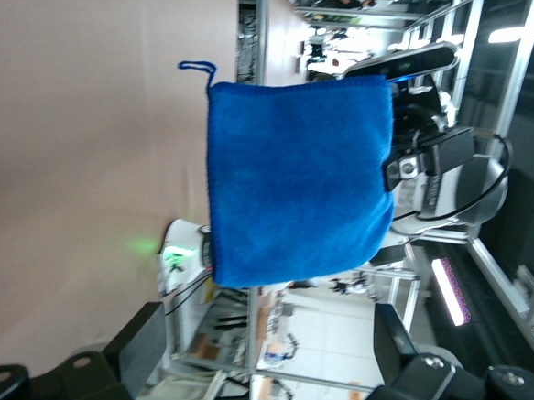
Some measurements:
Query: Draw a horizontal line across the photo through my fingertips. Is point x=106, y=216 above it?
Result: Yes.
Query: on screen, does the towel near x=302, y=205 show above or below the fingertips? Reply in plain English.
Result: The towel near x=302, y=205 appears above the fingertips in the photo.
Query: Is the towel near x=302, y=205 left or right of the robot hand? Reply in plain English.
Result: Relative to the end effector, the towel near x=302, y=205 falls on the right.
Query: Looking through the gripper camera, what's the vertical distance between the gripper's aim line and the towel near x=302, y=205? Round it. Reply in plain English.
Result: On the wrist cam picture, the towel near x=302, y=205 is away from where the fingers aim, vertically, by 5 cm up.
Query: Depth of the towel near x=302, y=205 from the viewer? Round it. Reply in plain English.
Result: The towel near x=302, y=205 has a depth from the camera of 24 cm.
